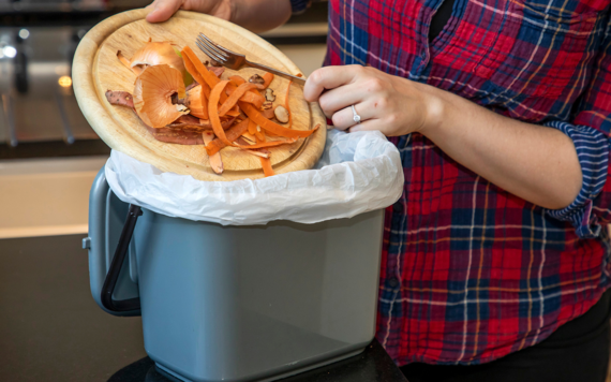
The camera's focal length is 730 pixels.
Measured from the camera, the closer of the shirt cuff at (590, 177) and the white plastic bag liner is the white plastic bag liner.
